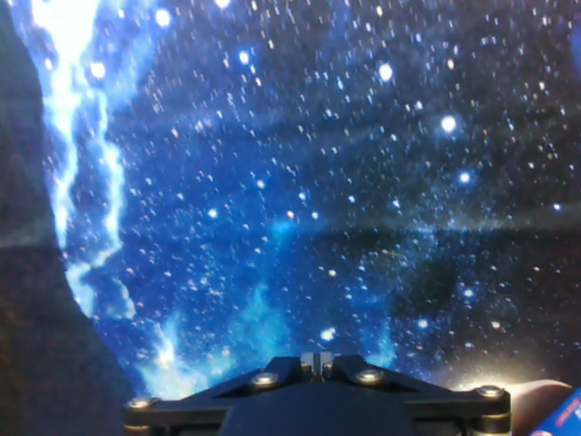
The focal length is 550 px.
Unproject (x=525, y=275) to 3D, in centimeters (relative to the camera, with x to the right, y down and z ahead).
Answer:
(15.4, 3.8, 37.5)

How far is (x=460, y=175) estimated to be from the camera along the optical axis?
0.365 m

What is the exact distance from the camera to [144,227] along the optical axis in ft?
1.267

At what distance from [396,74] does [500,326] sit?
17.9cm

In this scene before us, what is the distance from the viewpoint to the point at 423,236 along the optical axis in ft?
1.219

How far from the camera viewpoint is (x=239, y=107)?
36.5 centimetres

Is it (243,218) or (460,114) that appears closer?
(460,114)

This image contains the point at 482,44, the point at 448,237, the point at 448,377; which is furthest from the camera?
the point at 448,377

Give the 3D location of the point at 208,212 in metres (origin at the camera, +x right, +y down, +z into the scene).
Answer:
(-0.053, -0.004, 0.381)

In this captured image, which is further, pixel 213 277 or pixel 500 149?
pixel 213 277

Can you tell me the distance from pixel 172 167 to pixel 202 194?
0.025 meters

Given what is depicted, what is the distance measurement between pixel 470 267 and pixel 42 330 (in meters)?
0.289

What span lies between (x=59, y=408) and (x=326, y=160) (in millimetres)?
253

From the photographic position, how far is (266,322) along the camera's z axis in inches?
15.58

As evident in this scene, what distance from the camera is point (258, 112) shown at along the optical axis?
365mm

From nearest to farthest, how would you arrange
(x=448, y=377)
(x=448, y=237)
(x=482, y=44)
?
1. (x=482, y=44)
2. (x=448, y=237)
3. (x=448, y=377)

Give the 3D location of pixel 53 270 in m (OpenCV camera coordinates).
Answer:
(-0.155, 0.034, 0.397)

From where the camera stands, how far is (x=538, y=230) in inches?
14.50

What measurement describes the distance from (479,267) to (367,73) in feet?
0.476

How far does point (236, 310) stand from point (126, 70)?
16.8 centimetres

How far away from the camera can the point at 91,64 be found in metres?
0.365

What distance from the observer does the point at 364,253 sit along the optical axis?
38.0 cm

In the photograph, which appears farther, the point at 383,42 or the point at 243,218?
the point at 243,218
